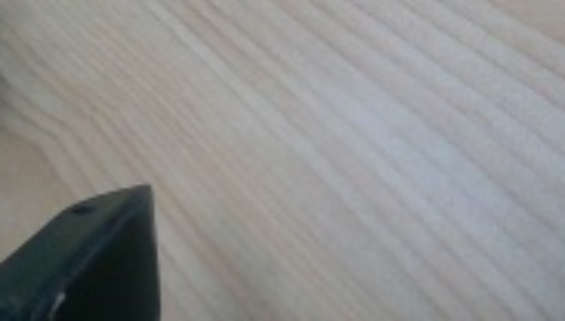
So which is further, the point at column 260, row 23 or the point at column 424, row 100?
the point at column 260, row 23

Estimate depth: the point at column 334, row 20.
about 161 mm

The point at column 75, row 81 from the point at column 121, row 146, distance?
about 26 mm

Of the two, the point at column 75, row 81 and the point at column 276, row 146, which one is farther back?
the point at column 75, row 81

